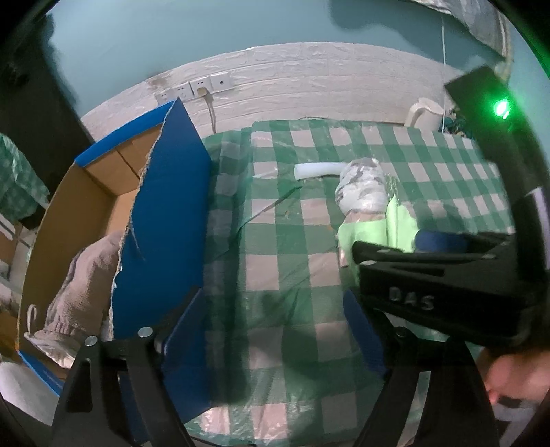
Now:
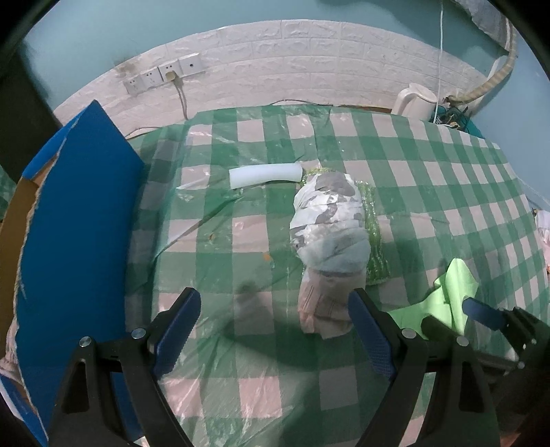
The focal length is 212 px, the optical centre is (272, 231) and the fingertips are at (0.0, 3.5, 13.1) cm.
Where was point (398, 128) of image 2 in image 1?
[413, 138]
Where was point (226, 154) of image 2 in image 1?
[286, 154]
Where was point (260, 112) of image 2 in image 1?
[308, 124]
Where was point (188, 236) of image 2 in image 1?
[268, 212]
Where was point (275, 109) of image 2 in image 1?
[320, 122]
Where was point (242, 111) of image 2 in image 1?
[294, 123]
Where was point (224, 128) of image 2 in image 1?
[281, 135]
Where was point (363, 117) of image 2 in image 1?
[386, 129]
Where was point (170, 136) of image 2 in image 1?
[232, 139]
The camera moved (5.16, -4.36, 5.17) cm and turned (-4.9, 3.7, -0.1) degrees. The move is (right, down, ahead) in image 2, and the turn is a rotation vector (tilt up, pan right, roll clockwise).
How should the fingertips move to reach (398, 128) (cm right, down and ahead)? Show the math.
Match in image 1: (413, 138)
Lens distortion: too large to triangulate
Estimated depth ≈ 22.2 cm
Right of the camera ≈ 16.8 cm
Down from the camera ≈ -13.8 cm
Offset = (right, down, depth) - fingertips = (16.8, -13.8, 22.2) - (0.0, 3.5, 13.1) = (16.8, -17.3, 9.1) cm
Between the fingers? no
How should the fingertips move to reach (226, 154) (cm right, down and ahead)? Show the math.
Match in image 1: (286, 154)
Lens distortion: too large to triangulate
Estimated depth ≈ 21.0 cm
Right of the camera ≈ -5.0 cm
Down from the camera ≈ -8.2 cm
Offset = (right, down, depth) - fingertips = (-5.0, -8.2, 21.0) - (0.0, 3.5, 13.1) = (-5.0, -11.7, 7.9) cm
Between the fingers? no
